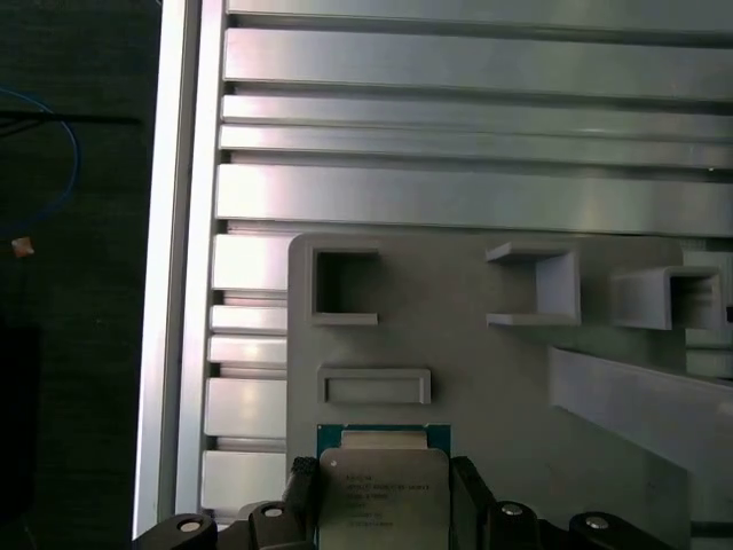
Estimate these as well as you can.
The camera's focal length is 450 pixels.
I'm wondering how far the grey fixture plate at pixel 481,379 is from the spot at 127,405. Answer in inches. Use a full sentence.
The distance from the spot at 127,405 to the grey fixture plate at pixel 481,379 is 41.9 inches.
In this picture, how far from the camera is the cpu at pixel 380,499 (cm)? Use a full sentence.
The depth of the cpu at pixel 380,499 is 14.0 centimetres.
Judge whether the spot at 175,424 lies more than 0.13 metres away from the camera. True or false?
true
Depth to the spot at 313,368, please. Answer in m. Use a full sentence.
Looking through the camera, the spot at 313,368 is about 0.242 metres away.
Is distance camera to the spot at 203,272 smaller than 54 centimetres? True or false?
true
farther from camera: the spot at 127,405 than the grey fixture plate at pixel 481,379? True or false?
true
